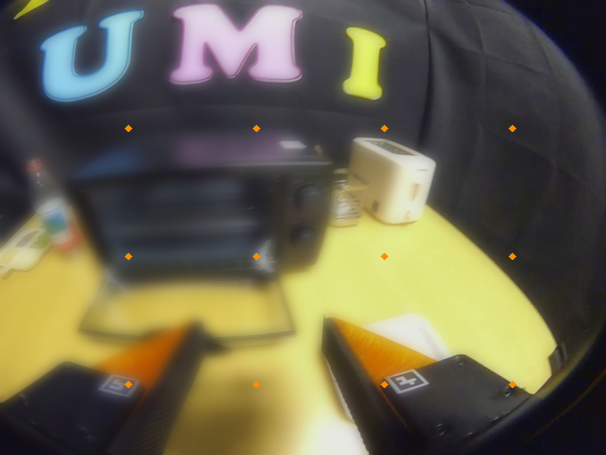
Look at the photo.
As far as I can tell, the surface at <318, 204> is 0.305 meters from the camera.
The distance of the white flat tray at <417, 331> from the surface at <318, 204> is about 0.238 meters.
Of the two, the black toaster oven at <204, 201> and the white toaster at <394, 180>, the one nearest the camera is the black toaster oven.
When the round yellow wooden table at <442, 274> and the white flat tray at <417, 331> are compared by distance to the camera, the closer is the white flat tray.
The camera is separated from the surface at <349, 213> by 0.517 meters.
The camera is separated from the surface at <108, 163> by 0.247 meters.
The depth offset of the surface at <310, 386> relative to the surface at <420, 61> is -0.451 meters.
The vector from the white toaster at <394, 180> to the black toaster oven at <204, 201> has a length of 0.381 meters.
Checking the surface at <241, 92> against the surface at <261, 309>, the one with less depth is the surface at <261, 309>.
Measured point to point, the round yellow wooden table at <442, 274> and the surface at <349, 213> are 0.238 meters apart.
